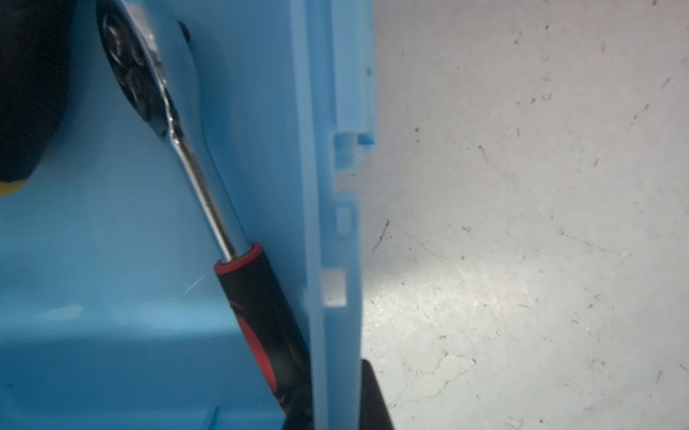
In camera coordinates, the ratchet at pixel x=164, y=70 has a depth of 10.1 centimetres.
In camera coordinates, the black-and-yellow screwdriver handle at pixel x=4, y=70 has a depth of 9.9 centimetres.
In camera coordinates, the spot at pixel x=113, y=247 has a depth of 13.1 centimetres.
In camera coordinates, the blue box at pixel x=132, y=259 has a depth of 13.2 centimetres.
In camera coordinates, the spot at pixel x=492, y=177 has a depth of 12.5 centimetres.
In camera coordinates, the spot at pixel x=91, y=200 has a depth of 12.7 centimetres.
